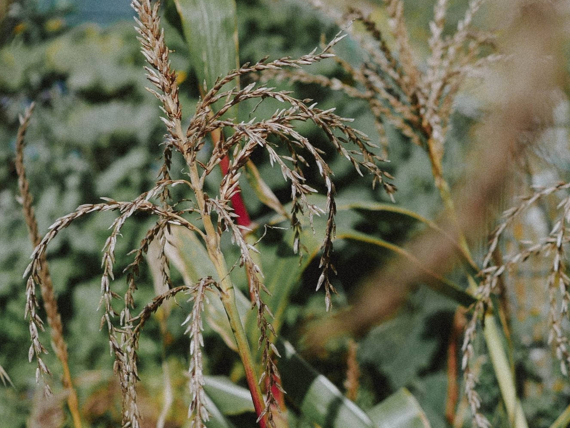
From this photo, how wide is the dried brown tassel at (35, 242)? 16mm
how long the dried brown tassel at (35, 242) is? 216mm
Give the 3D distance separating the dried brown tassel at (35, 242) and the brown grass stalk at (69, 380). 114mm
